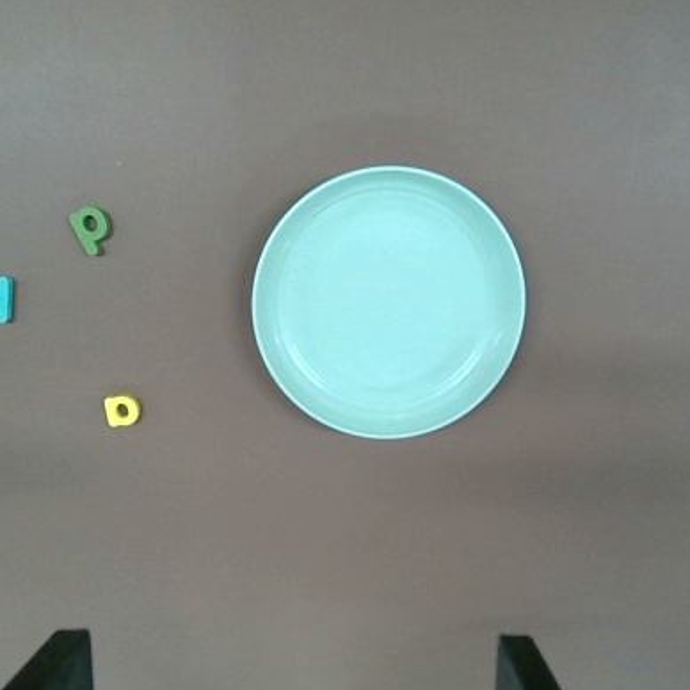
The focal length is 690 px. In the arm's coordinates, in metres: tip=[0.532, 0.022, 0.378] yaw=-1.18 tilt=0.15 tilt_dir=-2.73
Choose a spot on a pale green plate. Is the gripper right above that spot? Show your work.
Pale green plate: pixel (390, 303)
Where the gripper would land: (324, 350)
Error right in the picture ≈ 0.050 m
Error up in the picture ≈ 0.036 m
Picture right, in the arm's axes = (cos(yaw), sin(yaw)) = (cos(-1.18), sin(-1.18)) = (0.381, -0.925)
Picture up, in the arm's axes = (-sin(yaw), cos(yaw)) = (0.925, 0.381)
Move = error right × picture right + error up × picture up = 0.050 × (0.381, -0.925) + 0.036 × (0.925, 0.381) = (0.052, -0.033) m
New position = tip + move = (0.532, 0.022) + (0.052, -0.033) = (0.584, -0.011) m
Distance to move = √(0.052² + (-0.033)²) = 0.062 m
Lined up (within 0.02 m)? 0.062 ≥ 0.02, so no
